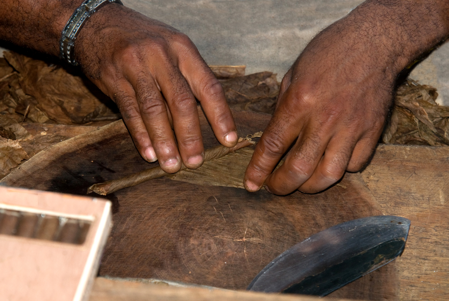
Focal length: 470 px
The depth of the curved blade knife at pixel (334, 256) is 0.34 m.
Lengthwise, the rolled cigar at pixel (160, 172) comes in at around 0.15 m.
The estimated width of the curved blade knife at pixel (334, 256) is 0.04 m.
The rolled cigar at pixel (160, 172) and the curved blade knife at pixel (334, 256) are 0.15 m apart.
